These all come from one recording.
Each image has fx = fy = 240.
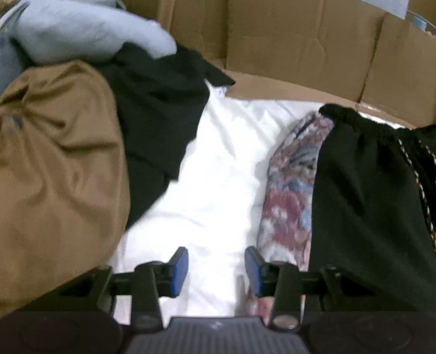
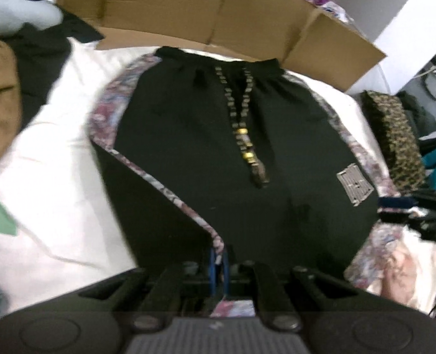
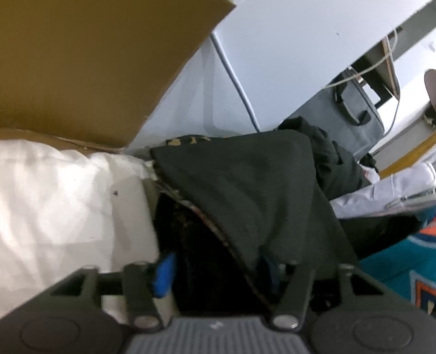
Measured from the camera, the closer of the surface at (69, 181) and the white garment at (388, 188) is the surface at (69, 181).
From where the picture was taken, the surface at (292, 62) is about 22.2 centimeters away.
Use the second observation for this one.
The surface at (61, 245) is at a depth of 22.9 centimeters.
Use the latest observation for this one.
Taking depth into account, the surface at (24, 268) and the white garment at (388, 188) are 42.7 centimeters apart.
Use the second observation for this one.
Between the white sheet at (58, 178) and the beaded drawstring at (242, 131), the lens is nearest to the white sheet.
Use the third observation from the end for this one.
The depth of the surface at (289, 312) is 6.0 centimeters.
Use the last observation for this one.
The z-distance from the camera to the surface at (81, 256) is 15.2 centimeters.
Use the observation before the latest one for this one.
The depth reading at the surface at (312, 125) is 45.3 centimeters.
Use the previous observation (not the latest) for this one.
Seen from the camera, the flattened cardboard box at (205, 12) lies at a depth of 48.9 centimeters.
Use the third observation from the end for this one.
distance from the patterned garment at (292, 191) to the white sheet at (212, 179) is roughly 8.1 centimeters
